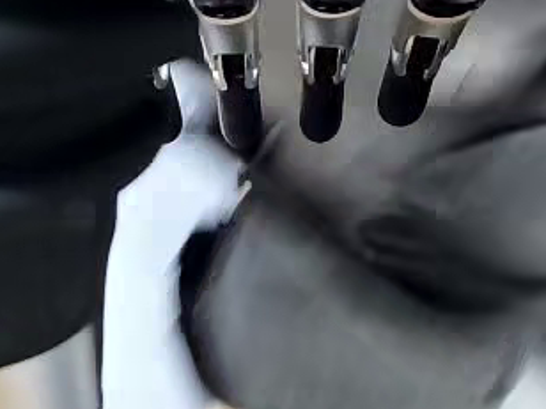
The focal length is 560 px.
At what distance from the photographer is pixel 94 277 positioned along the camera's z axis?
9.2cm

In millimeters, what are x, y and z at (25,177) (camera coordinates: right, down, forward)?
(-32, -3, 73)

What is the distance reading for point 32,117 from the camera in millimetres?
69

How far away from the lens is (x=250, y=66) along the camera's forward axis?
6.07 inches

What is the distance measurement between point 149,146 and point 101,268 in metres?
0.023

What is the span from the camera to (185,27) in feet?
0.250

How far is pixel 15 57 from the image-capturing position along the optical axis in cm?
6.3

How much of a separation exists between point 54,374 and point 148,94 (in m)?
0.050

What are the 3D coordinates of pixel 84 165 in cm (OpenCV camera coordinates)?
(-2.6, -0.5, 7.7)

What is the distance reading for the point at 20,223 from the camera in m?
0.076

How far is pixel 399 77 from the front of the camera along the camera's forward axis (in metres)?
0.151

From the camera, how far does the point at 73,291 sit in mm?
89

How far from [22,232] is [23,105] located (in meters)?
0.019

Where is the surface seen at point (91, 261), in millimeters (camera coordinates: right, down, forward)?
(-28, 9, 88)

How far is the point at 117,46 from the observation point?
69 millimetres
